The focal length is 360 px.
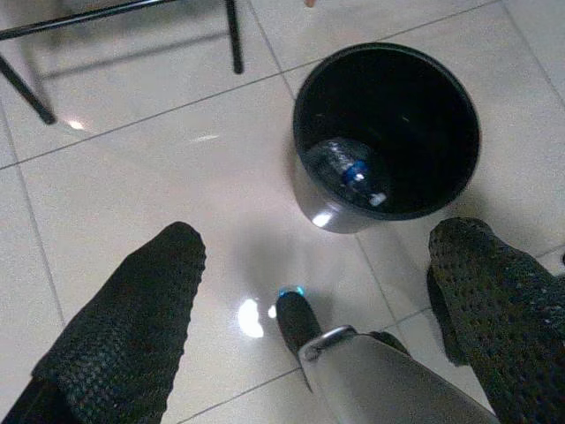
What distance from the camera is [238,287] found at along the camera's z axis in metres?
0.649

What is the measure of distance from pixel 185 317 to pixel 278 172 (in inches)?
24.43

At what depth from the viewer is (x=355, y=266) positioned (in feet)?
2.190

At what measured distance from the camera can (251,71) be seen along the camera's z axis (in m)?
0.741

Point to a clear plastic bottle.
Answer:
[353,173]

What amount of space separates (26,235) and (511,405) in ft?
2.555

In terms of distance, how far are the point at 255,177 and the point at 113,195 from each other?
27.0 cm

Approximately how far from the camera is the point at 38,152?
68.3 cm

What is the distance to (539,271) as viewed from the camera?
2.71 inches

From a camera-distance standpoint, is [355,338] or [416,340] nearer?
[355,338]

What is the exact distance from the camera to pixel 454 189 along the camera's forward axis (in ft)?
1.412

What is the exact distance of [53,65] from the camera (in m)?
0.713

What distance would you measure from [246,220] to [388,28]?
1.753ft

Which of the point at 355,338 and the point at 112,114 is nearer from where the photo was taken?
the point at 355,338

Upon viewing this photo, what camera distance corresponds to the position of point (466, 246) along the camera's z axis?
0.084m

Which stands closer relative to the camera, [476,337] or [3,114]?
[476,337]

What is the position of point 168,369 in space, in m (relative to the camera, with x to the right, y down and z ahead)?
(-0.024, 0.033, 0.074)

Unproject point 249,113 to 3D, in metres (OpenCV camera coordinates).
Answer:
(-0.072, -0.197, 0.722)
